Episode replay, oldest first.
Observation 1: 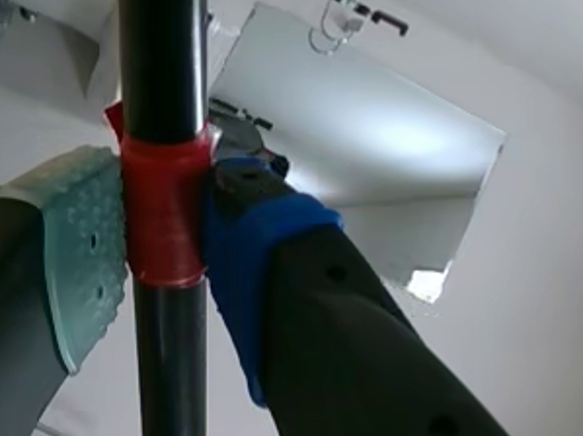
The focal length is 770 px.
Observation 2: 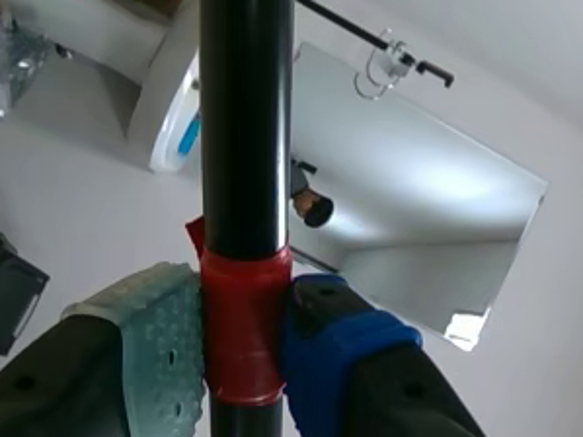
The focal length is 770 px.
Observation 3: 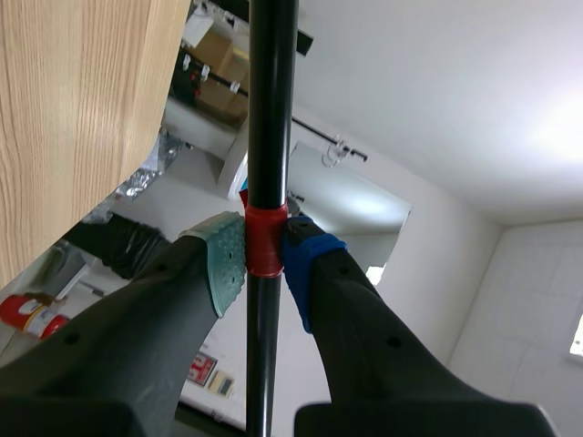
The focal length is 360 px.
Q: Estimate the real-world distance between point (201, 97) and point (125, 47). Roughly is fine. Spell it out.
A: One hundred ninety-four centimetres.
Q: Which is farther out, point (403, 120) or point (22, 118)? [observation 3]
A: Point (403, 120).
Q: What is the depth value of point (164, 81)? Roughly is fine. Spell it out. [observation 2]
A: One hundred ninety-seven centimetres.
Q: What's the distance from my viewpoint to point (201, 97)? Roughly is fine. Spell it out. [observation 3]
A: Two hundred eight centimetres.
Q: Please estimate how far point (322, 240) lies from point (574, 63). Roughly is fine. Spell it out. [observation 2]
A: Ninety-two centimetres.
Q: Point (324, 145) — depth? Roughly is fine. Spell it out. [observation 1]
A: Two hundred fifty centimetres.
